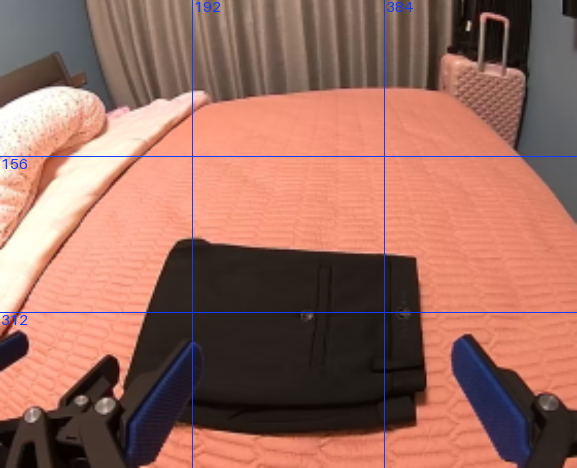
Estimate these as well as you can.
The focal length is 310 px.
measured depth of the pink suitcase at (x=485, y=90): 45 inches
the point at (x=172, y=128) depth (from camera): 43 inches
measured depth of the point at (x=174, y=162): 33 inches
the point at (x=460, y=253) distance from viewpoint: 16 inches
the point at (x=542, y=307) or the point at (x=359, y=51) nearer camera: the point at (x=542, y=307)
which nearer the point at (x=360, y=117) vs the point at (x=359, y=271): the point at (x=359, y=271)
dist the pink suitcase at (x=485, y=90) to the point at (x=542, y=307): 51 inches
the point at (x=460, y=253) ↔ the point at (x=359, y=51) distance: 59 inches
